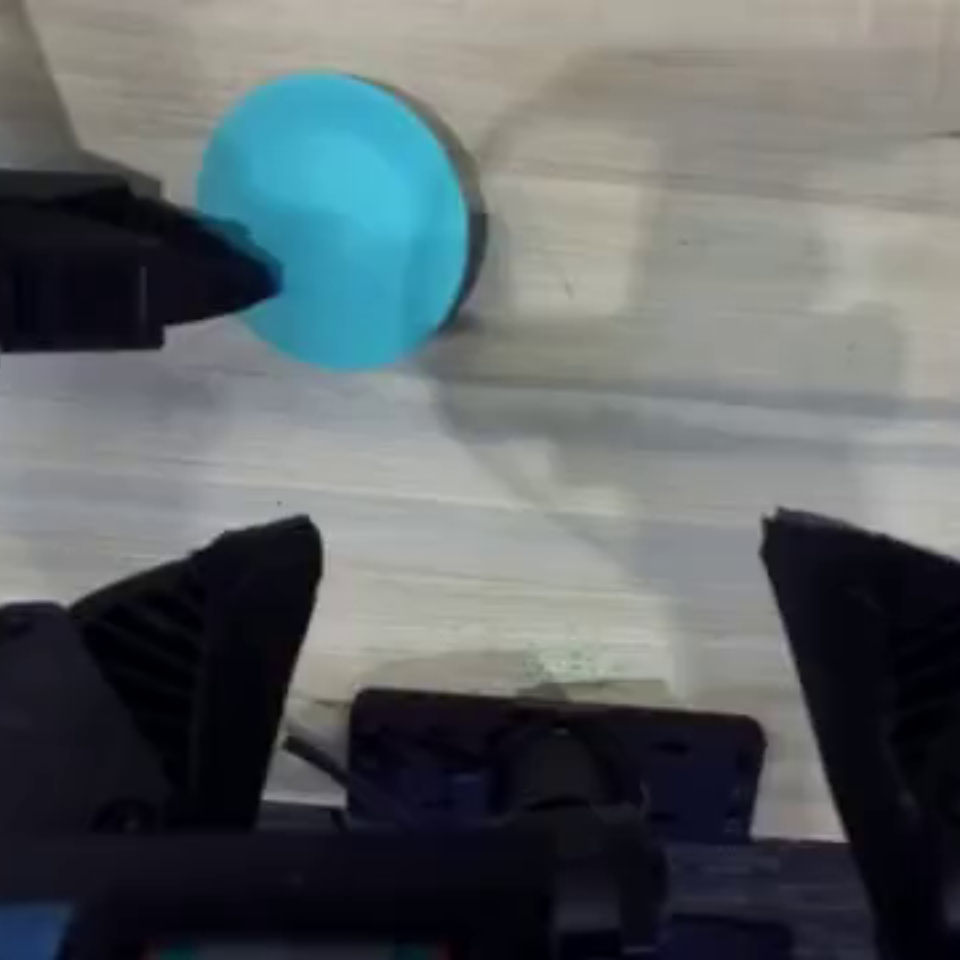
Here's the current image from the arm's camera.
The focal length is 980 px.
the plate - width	9.1 cm.
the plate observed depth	39.2 cm.
